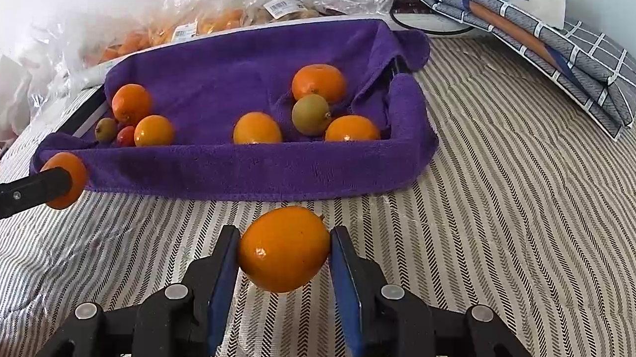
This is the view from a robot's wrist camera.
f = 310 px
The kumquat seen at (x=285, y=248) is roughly 3.5 centimeters across.
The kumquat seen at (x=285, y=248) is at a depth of 10.6 centimeters.
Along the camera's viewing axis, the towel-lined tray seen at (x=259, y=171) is 17.4 centimeters out.
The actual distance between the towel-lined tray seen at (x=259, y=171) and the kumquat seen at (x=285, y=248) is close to 7.4 centimeters.
